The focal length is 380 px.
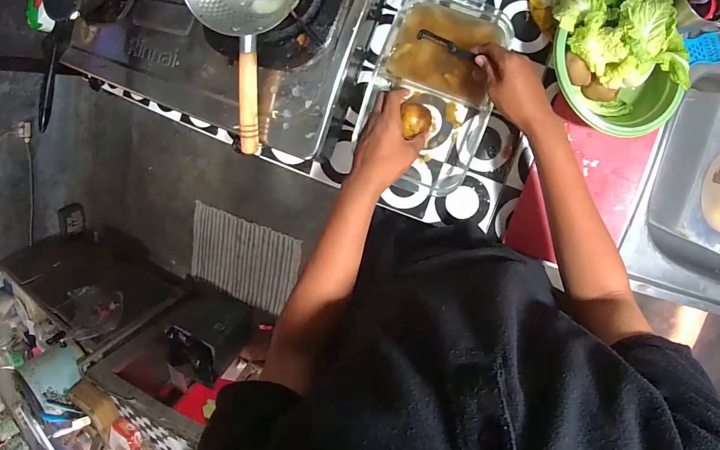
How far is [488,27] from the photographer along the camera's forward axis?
1.623 feet

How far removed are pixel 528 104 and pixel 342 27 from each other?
0.257 meters

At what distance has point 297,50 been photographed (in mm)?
458

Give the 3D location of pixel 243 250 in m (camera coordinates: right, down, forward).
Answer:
(-0.520, 0.123, 1.636)

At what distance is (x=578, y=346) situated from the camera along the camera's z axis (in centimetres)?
25.7

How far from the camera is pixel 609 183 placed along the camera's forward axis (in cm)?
50.7

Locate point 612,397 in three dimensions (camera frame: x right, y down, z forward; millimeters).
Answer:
(160, 125, 196)

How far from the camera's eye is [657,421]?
16.5cm

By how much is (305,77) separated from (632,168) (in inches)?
20.62

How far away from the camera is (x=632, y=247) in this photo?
0.529 m

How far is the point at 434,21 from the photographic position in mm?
502

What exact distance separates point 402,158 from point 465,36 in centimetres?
22.5

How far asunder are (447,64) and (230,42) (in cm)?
32.3

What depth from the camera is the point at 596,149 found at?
50.3 cm

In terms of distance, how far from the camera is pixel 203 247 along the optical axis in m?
1.678

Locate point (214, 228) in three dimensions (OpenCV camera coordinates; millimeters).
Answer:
(-663, 31, 1644)

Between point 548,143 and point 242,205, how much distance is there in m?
1.381

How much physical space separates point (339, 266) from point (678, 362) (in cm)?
36.5
